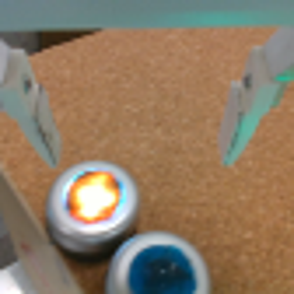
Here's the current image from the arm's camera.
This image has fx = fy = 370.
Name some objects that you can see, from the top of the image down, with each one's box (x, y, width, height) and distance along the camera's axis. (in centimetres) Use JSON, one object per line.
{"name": "wooden board", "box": [0, 28, 294, 266], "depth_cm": 37.9}
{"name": "silver round push light", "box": [46, 161, 94, 95], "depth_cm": 25.0}
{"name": "silver round push light", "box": [105, 231, 105, 63], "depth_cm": 23.3}

